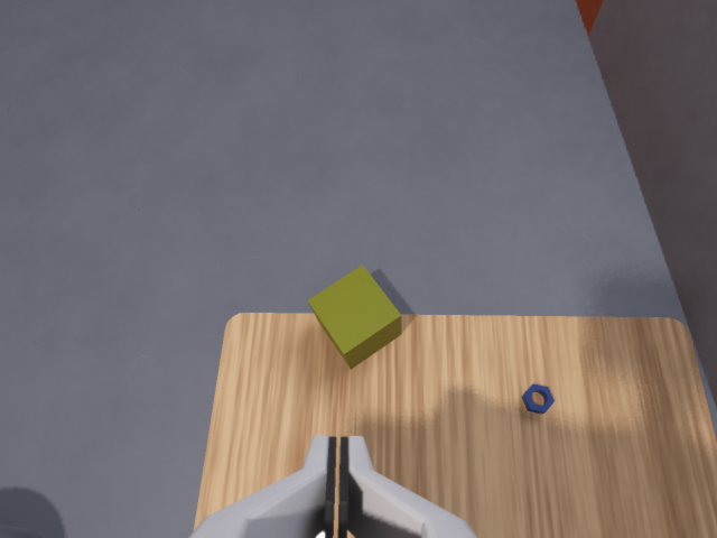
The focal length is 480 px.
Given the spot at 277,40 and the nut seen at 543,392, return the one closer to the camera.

nut seen at 543,392

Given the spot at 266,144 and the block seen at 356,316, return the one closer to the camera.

block seen at 356,316

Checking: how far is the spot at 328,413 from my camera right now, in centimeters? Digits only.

31.9

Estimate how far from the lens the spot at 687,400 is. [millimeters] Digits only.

304

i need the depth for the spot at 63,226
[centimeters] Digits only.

39.7

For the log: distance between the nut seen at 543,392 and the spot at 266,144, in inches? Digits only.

11.4

